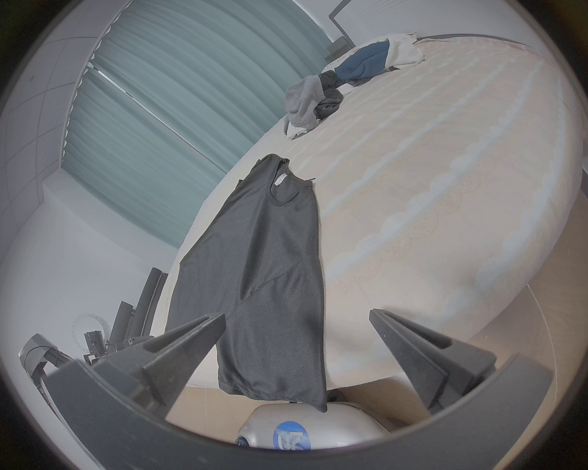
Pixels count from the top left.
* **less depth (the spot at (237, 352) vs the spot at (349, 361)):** The spot at (349, 361)
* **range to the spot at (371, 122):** 0.22 m
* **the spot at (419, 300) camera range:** 0.08 m
